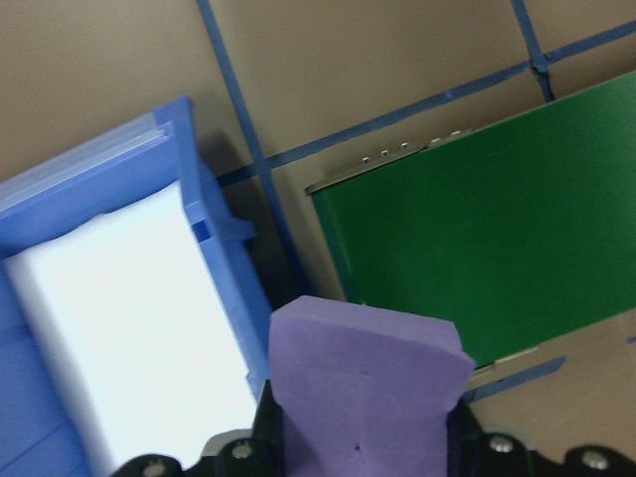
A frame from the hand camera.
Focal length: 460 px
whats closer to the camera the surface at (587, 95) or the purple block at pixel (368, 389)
The purple block at pixel (368, 389).
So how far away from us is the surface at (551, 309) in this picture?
31 centimeters.
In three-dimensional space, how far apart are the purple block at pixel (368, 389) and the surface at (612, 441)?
36 centimeters.
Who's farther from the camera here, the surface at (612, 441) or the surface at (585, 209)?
The surface at (612, 441).
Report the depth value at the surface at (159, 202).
35 centimeters.
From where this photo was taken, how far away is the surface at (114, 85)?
39 centimeters.
